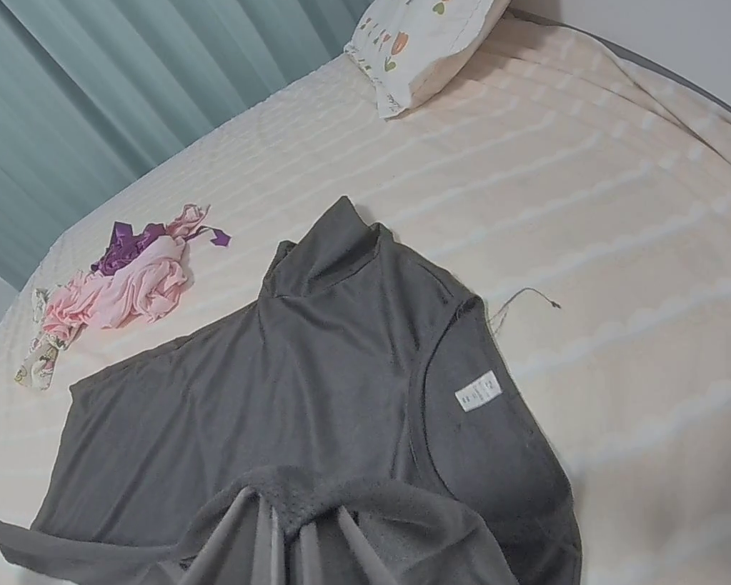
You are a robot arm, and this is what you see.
**Question:** Range to pixel <206, 216> (meters)?
**Answer:** 0.711 m

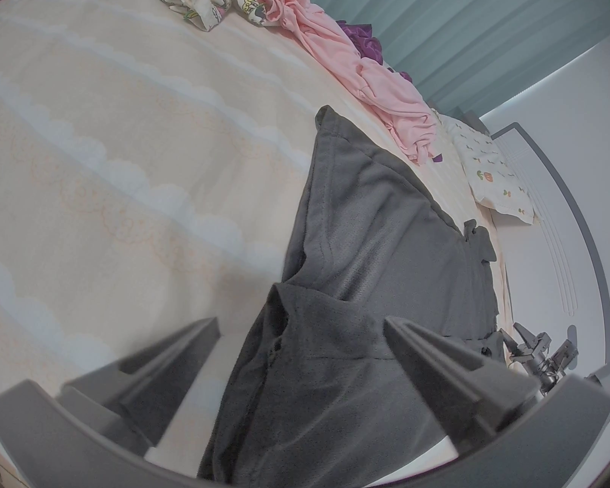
**Question:** Range to pixel <178, 282> (meters)?
**Answer:** 0.076 m

